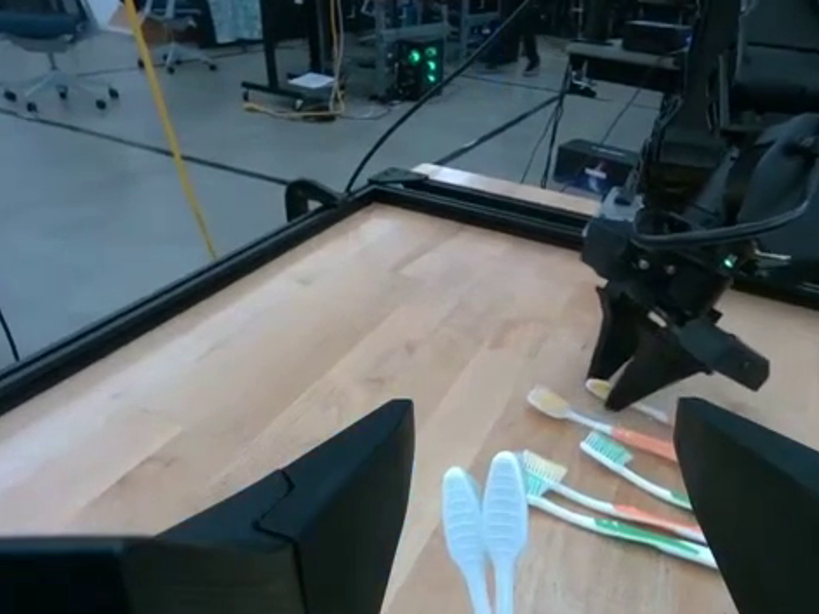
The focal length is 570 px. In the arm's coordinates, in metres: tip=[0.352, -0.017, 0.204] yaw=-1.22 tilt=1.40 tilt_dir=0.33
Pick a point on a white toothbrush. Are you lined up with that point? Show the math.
White toothbrush: at (506, 501)
Going straight down, the gripper lands: below the picture
Offset right in the picture ~ 0.003 m
Offset up in the picture ~ 0.033 m
Picture right, in the arm's axes = (cos(yaw), sin(yaw)) = (cos(-1.22), sin(-1.22)) = (0.344, -0.939)
Picture up, in the arm's axes = (-sin(yaw), cos(yaw)) = (0.939, 0.344)
Move = offset right * picture right + offset up * picture up = 0.003 * (0.344, -0.939) + 0.033 * (0.939, 0.344) = (0.032, 0.009) m
New position = tip + move = (0.352, -0.017) + (0.032, 0.009) = (0.384, -0.008) m
Distance to move = sqrt(0.032**2 + 0.009**2) = 0.033 m
Lined up (within 0.02 m)? 0.033 >= 0.02, so no
